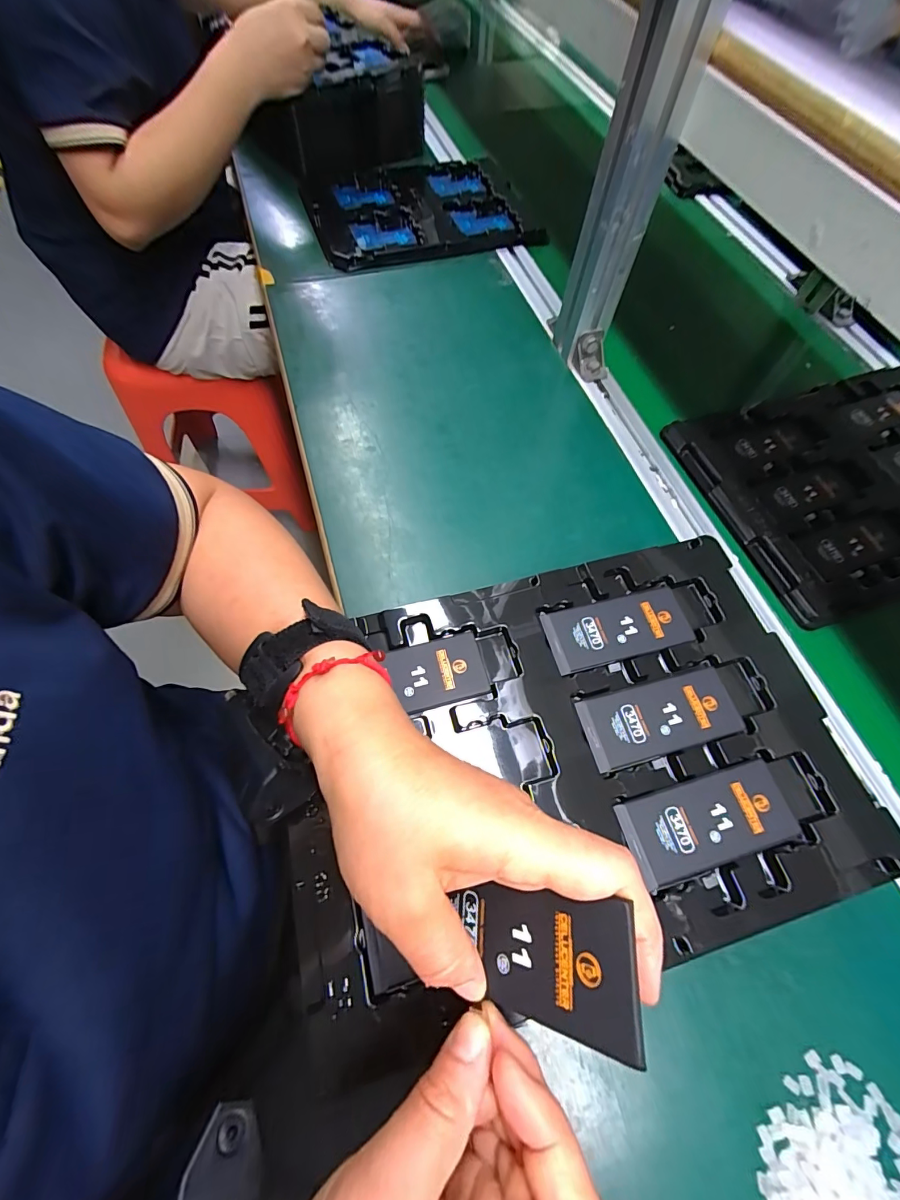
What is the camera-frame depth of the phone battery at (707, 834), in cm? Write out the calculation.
Edges: (629, 850), (781, 791)
Real span across the line of sight ≈ 9.3 cm
Span in pixels = sqrt((781 - 629)^2 + (850 - 791)^2) = 163 px
Focal length ≈ 440 px
Depth = focal length * real span / span in pixels = 440 * 9.3 / 163 = 25.1 cm
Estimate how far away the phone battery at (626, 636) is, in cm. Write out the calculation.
Edges: (549, 646), (684, 613)
Real span across the line of sight ≈ 9.5 cm
Span in pixels = sqrt((684 - 549)^2 + (646 - 613)^2) = 139 px
Depth = focal length * real span / span in pixels = 440 * 9.5 / 139 = 30.1 cm
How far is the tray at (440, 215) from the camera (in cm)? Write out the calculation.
Edges: (313, 230), (519, 200)
Real span across the line of sight ≈ 28.7 cm
Span in pixels = sqrt((519 - 313)^2 + (230 - 200)^2) = 208 px
Depth = focal length * real span / span in pixels = 440 * 28.7 / 208 = 60.7 cm
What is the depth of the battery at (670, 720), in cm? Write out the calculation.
Edges: (587, 740), (729, 695)
Real span across the line of sight ≈ 9.3 cm
Span in pixels = sqrt((729 - 587)^2 + (740 - 695)^2) = 149 px
Depth = focal length * real span / span in pixels = 440 * 9.3 / 149 = 27.5 cm
